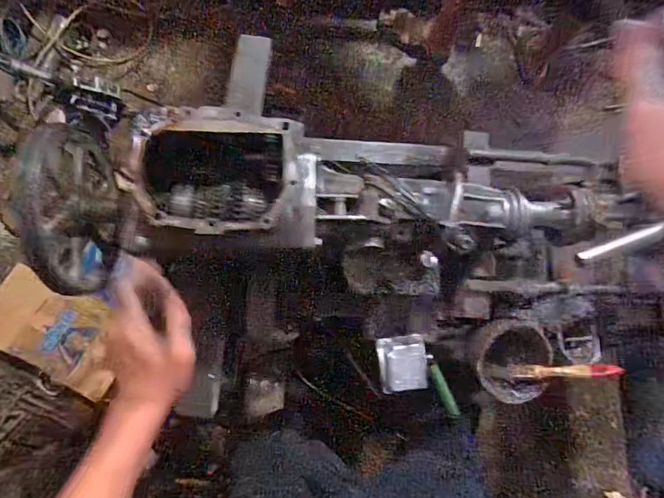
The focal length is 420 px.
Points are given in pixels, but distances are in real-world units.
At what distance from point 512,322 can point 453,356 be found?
4.14 inches

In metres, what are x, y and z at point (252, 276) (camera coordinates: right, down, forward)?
(-0.134, 0.046, 0.710)

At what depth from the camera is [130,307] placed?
0.395m

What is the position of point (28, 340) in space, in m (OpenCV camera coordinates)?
(-0.884, 0.268, 1.231)

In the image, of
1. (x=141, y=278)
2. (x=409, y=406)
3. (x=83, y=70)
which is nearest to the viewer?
(x=141, y=278)

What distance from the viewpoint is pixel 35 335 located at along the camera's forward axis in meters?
1.228

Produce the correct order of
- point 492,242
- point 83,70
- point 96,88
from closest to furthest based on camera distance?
1. point 492,242
2. point 96,88
3. point 83,70

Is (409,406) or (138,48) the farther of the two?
(138,48)

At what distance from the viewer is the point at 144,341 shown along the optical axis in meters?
0.393

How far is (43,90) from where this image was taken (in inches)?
50.61

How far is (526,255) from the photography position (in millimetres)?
622

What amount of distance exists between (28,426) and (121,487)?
1094mm

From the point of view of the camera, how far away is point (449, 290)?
0.674 metres

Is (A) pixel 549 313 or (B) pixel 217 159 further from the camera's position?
(A) pixel 549 313

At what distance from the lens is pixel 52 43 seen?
1283mm

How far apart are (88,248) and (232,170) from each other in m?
0.228

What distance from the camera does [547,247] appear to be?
2.052 feet

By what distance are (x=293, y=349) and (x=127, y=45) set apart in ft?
3.884

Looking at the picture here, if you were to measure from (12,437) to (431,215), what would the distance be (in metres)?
1.338

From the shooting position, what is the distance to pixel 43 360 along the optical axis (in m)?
1.218

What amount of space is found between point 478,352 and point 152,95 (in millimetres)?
1264

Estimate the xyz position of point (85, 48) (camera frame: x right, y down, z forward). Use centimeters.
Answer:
(-77.2, -62.7, 132.3)

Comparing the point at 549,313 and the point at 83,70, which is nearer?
the point at 549,313
